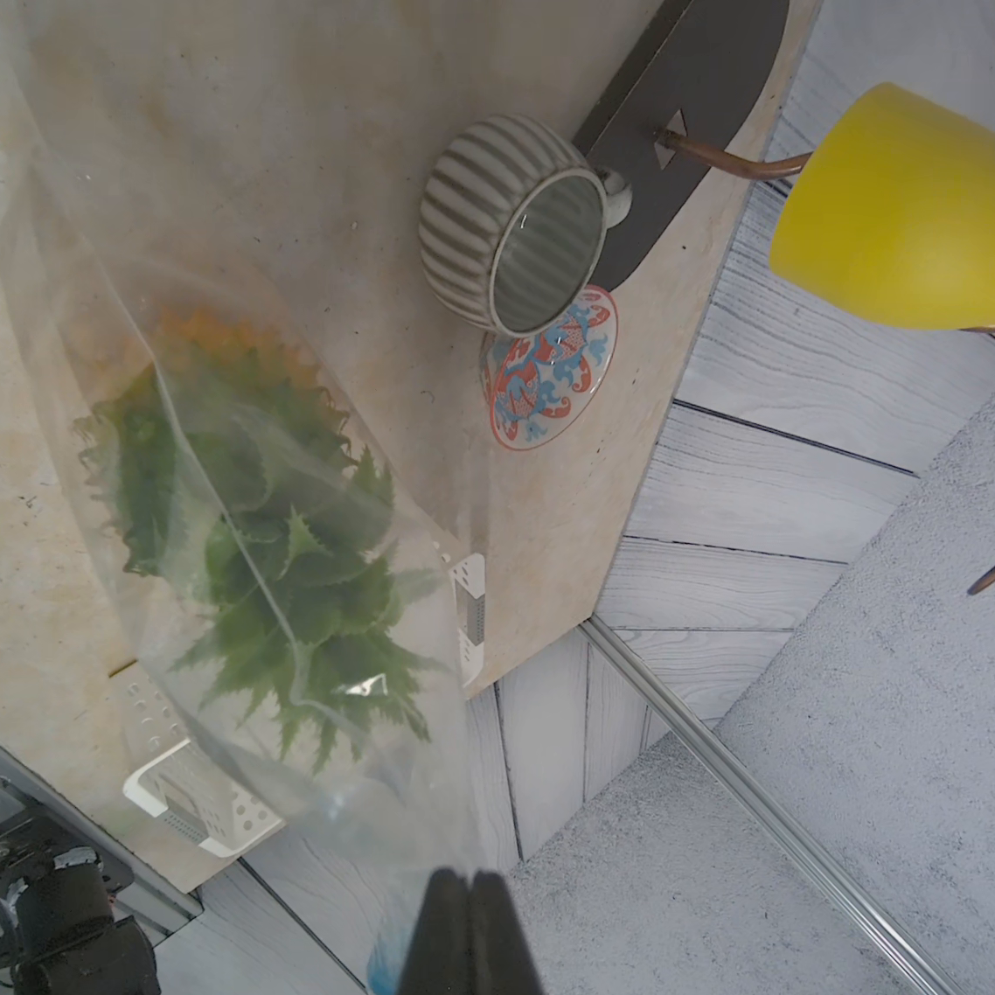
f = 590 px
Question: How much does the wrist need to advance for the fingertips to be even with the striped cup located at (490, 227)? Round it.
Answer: 27 centimeters.

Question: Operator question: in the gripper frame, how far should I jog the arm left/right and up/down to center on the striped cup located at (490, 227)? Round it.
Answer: 2 centimeters to the right / 9 centimeters up.

